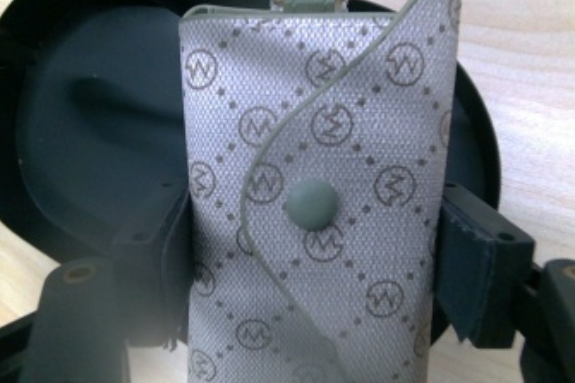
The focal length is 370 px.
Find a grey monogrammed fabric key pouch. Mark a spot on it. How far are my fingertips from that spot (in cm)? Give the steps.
Where the fingertips would meet: pixel (300, 198), depth ≈ 11.2 cm
Grey monogrammed fabric key pouch: pixel (320, 203), depth ≈ 7.4 cm
Ahead = object depth − fingertip depth = 7.4 − 11.2 = -3.8 cm
Right of the fingertips ≈ 0.1 cm
Down from the fingertips ≈ -0.1 cm
Total distance = √(ahead² + right² + down²) = √((-3.8)² + 0.1² + (-0.1)²) = 3.8 cm
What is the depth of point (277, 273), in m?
0.079
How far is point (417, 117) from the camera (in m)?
0.071
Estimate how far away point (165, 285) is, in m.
0.069
